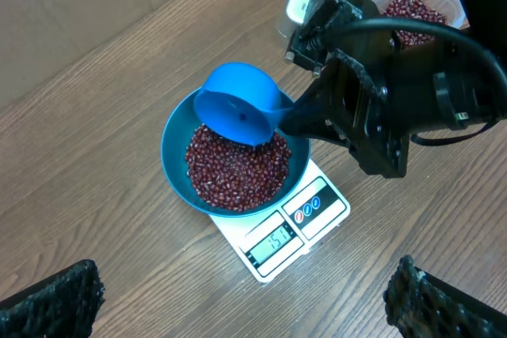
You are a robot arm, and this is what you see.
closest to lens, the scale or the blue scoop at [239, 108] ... blue scoop
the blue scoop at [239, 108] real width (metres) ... 0.081
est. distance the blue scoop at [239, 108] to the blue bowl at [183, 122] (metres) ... 0.108
